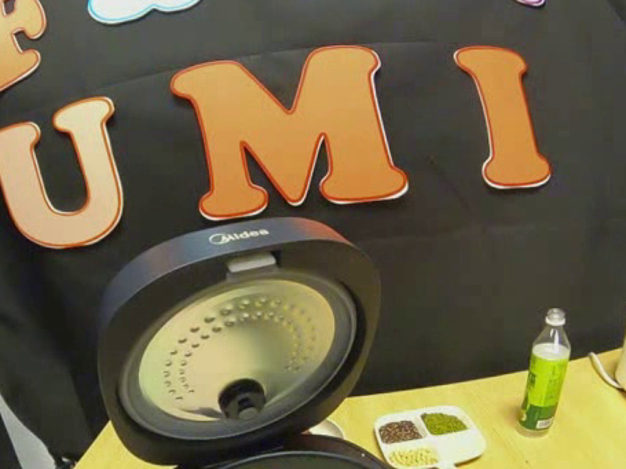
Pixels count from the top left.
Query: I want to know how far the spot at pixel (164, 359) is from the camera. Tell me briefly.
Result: The estimated depth of the spot at pixel (164, 359) from the camera is 296 mm.
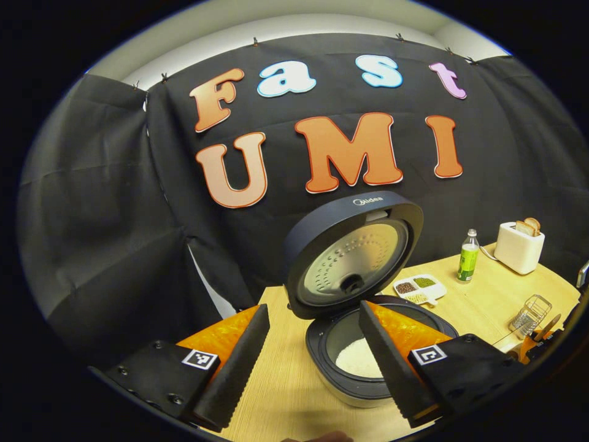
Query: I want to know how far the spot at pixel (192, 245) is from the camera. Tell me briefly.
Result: The estimated depth of the spot at pixel (192, 245) from the camera is 906 mm.
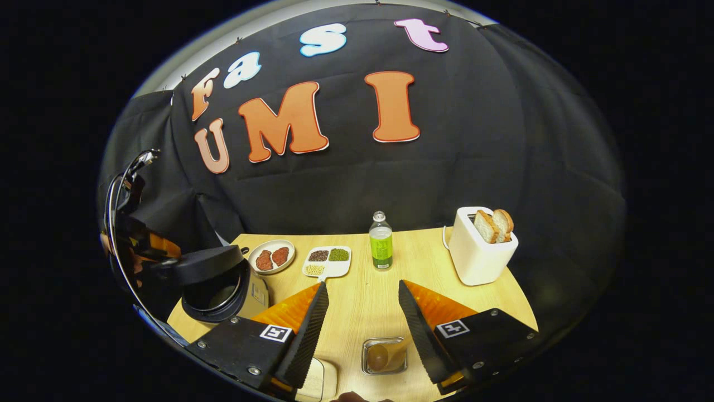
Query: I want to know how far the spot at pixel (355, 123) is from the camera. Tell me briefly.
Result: The estimated depth of the spot at pixel (355, 123) from the camera is 528 mm.
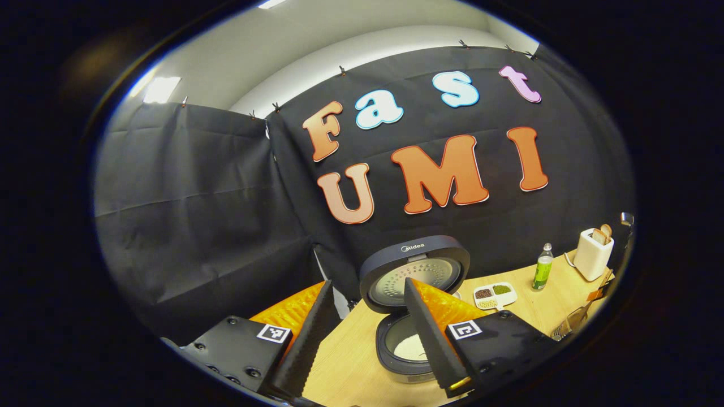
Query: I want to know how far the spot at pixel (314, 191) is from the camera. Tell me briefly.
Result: The estimated depth of the spot at pixel (314, 191) from the camera is 1034 mm.
